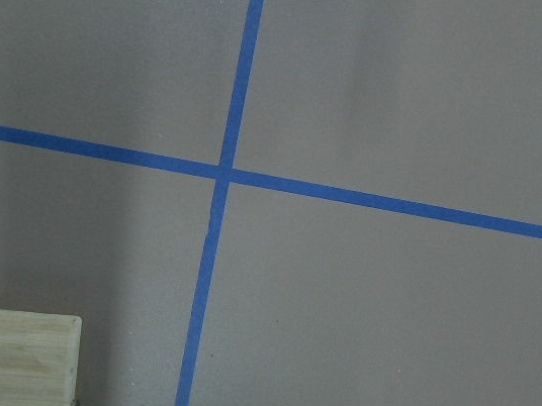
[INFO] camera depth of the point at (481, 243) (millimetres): 373
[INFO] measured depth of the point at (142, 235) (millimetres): 336
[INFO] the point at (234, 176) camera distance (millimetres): 341
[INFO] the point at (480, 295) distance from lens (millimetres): 377
